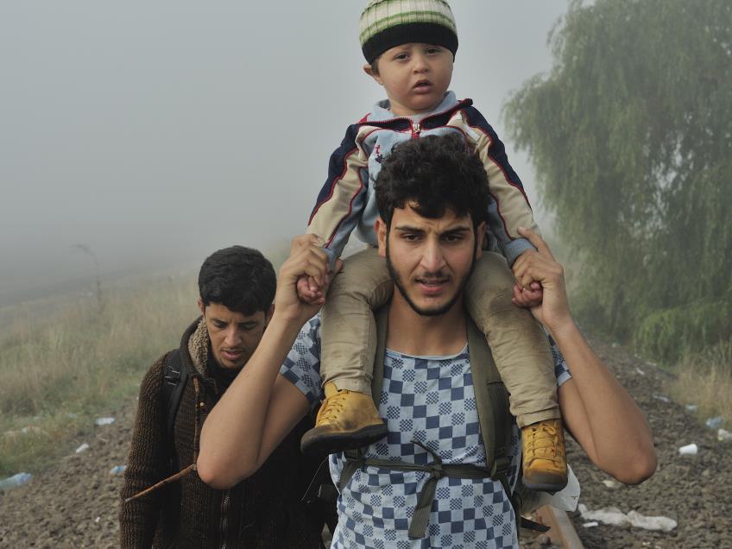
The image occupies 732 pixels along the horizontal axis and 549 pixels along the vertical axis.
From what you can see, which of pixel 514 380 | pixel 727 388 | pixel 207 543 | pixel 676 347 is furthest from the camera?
pixel 676 347

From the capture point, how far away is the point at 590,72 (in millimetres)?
13415

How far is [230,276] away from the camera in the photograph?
3.11 meters

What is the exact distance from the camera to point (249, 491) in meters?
2.97

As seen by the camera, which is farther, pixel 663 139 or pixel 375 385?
pixel 663 139

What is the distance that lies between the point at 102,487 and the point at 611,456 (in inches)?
204

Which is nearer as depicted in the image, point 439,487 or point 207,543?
point 439,487

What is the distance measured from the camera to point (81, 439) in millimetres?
7934

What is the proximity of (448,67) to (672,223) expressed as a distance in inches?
440

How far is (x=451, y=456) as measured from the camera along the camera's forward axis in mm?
2212

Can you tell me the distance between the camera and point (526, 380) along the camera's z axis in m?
2.16

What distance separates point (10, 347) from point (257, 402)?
12.1 meters

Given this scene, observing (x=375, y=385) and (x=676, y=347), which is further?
(x=676, y=347)

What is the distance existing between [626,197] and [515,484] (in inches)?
474

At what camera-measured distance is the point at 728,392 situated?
8.75m

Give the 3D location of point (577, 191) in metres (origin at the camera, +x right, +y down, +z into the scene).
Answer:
(3.90, -1.54, 13.73)

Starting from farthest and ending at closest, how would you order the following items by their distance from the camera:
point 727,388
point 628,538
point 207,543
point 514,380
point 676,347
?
1. point 676,347
2. point 727,388
3. point 628,538
4. point 207,543
5. point 514,380

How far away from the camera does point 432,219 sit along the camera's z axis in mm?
2198

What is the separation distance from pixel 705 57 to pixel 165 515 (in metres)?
11.9

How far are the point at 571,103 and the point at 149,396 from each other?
12005 mm

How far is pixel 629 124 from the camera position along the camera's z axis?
41.2 feet

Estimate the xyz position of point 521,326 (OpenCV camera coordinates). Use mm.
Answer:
(473, 159, 2256)

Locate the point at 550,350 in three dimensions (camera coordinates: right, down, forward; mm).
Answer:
(573, 235, 2310)
